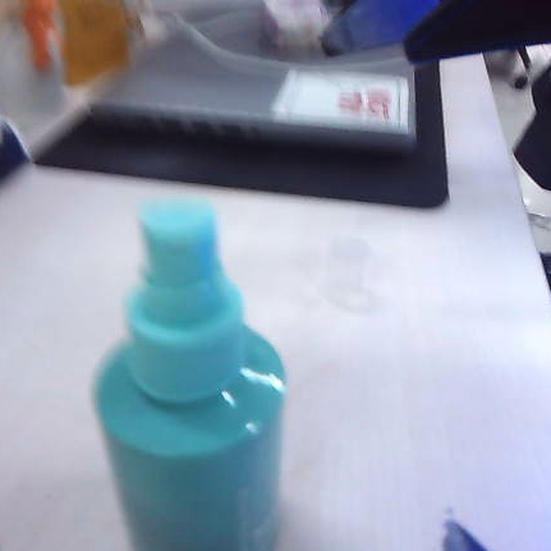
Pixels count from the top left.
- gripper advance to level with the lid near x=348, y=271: 198 millimeters
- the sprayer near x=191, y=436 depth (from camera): 124 millimeters
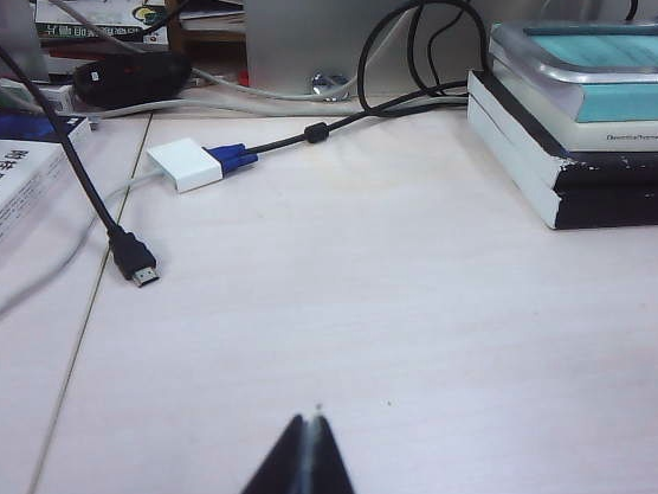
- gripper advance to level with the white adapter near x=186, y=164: 322 millimeters
